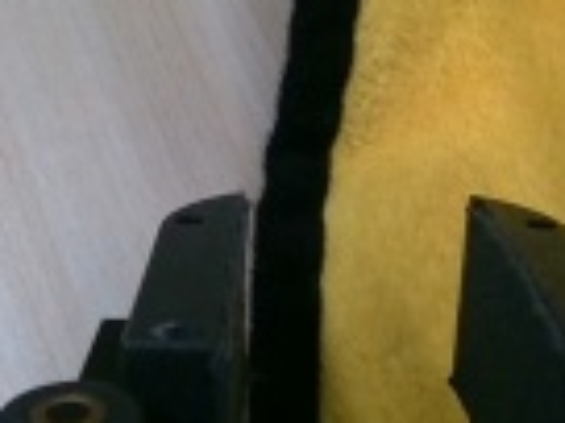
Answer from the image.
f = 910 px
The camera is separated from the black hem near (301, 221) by 109 mm.
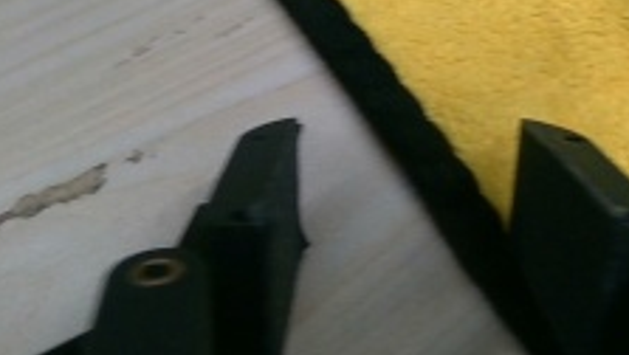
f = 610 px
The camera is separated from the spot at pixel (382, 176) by 118 mm.
